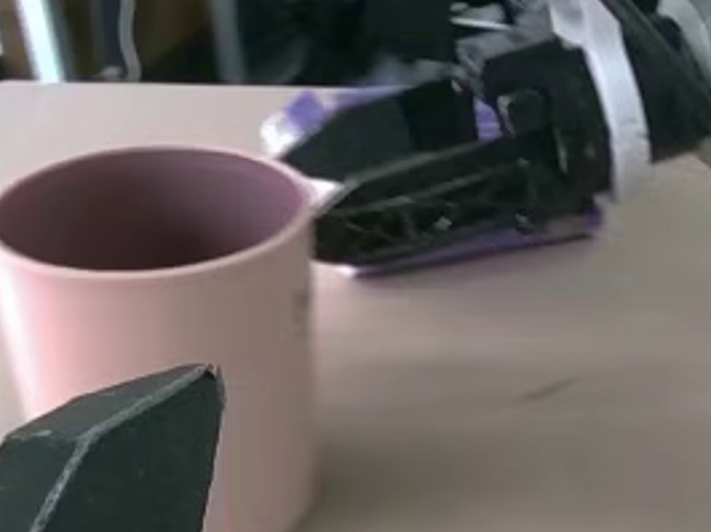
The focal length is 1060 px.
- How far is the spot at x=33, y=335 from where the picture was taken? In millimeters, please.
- Its depth is about 260 millimetres.
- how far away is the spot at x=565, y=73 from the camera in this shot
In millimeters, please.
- Looks like 328 millimetres.
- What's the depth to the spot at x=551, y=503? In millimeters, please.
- 306 millimetres.
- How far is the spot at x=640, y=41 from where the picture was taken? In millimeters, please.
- Looks like 317 millimetres.
